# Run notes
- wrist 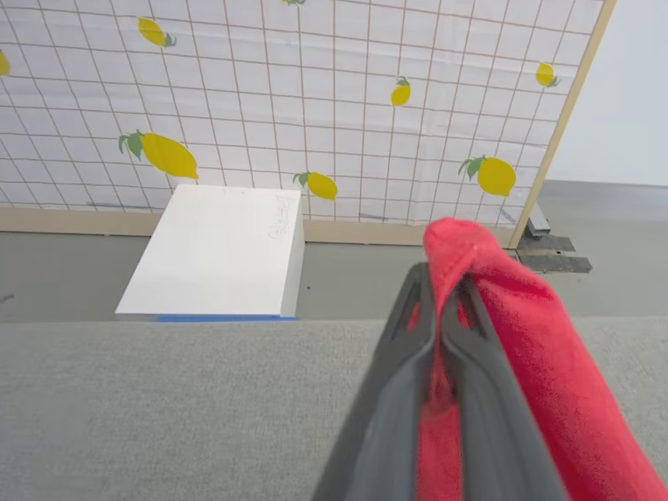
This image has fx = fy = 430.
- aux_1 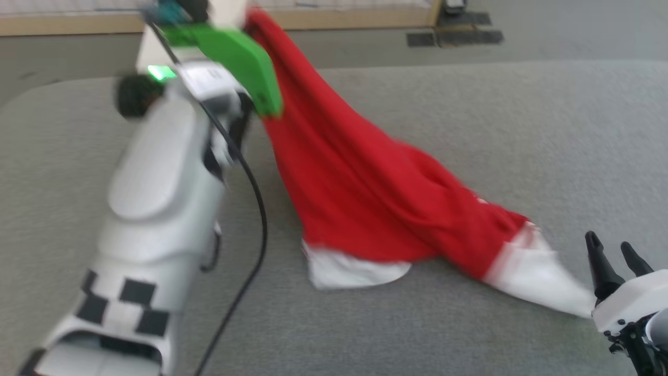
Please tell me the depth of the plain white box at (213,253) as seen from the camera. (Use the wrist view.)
Roughly 29.2 inches.
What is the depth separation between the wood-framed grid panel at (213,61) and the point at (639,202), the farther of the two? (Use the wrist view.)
Roughly 15.4 inches.
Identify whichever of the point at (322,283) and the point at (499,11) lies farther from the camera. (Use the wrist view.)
The point at (322,283).
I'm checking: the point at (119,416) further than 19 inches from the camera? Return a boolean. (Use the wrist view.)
False
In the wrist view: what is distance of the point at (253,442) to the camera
Roughly 11.8 inches.
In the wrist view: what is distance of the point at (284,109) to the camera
Roughly 28.8 inches.
